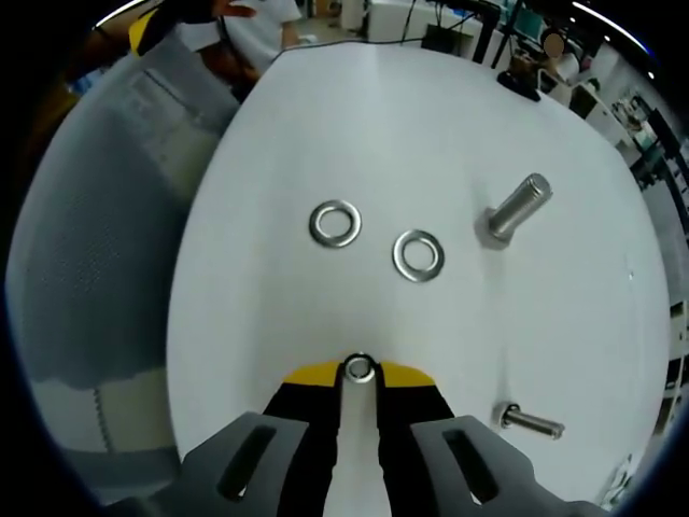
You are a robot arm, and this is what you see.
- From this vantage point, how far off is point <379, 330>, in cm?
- That's 13.0 cm.
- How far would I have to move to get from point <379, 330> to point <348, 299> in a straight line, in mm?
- Best guess: 26 mm.
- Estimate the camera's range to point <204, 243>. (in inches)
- I'd say 5.8 in.
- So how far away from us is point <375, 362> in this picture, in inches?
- That's 4.9 in.
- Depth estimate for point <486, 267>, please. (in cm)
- Around 14.4 cm.
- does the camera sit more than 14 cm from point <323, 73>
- Yes.
